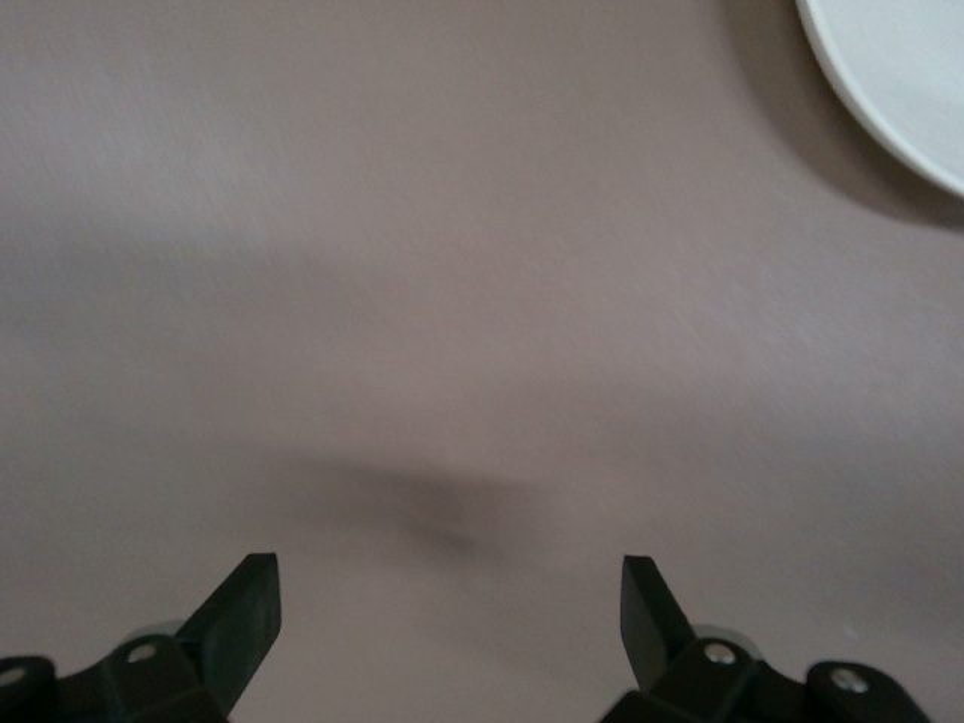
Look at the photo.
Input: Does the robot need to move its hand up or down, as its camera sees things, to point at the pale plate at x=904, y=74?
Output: up
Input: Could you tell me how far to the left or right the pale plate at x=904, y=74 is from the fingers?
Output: 14.1 cm right
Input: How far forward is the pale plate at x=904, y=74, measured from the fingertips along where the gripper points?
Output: 3.1 cm
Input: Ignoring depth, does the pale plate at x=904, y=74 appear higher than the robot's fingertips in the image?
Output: yes
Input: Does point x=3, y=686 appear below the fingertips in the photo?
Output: yes
